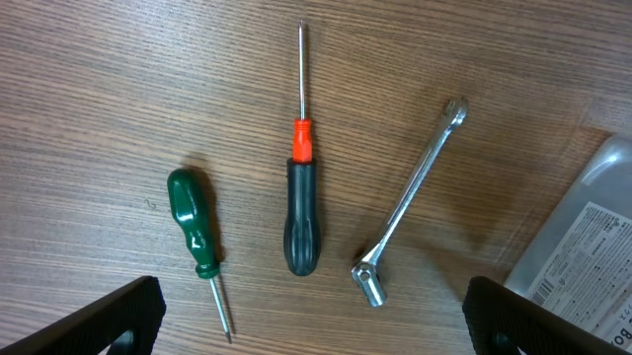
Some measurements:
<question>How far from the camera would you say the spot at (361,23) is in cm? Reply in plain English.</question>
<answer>Close to 16.9 cm.</answer>
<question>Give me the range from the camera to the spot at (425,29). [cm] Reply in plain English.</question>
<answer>17.1 cm.</answer>
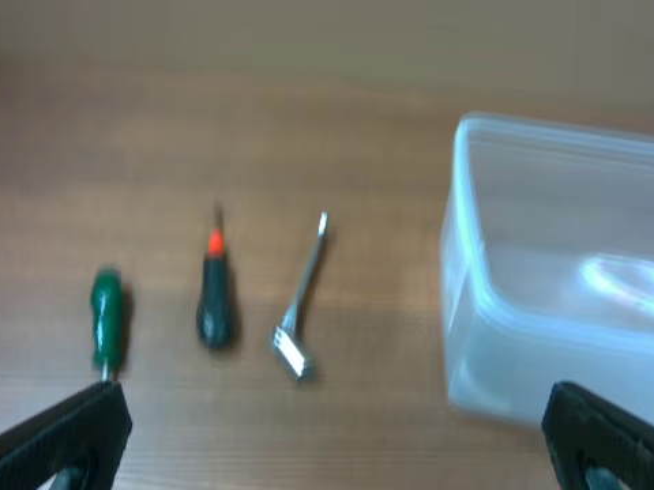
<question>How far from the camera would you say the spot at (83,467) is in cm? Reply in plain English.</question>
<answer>Close to 8.3 cm.</answer>
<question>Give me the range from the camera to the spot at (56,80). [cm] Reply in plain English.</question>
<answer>53.6 cm.</answer>
